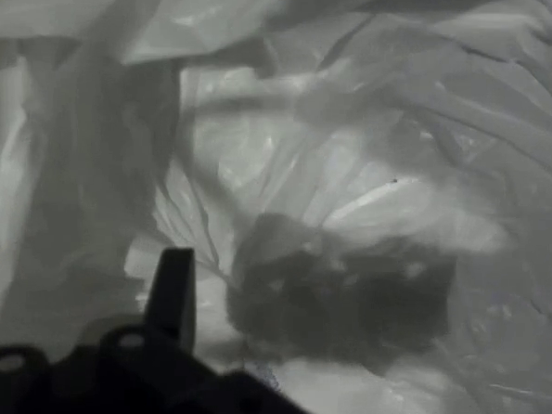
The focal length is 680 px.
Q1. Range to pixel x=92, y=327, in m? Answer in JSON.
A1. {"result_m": 0.229}

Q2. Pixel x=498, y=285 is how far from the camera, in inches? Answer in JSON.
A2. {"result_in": 9.1}

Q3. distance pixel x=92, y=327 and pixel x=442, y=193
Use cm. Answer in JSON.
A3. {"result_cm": 12.4}

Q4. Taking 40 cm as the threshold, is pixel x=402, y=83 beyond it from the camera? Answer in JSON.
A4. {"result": false}

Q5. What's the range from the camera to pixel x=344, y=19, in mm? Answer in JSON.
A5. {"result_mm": 206}

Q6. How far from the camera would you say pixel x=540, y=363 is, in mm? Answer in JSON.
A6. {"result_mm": 240}

